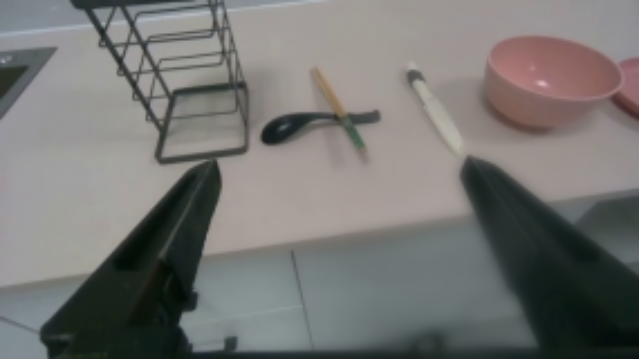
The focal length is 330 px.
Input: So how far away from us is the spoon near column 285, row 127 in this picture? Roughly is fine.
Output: 41 cm
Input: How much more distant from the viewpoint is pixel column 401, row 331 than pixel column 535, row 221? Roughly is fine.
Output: 75 cm
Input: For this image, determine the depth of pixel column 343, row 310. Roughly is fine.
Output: 58 cm
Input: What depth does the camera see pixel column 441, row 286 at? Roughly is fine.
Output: 57 cm
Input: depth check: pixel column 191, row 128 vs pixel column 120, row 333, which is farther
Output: pixel column 191, row 128
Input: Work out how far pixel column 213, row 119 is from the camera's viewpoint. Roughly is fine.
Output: 45 cm
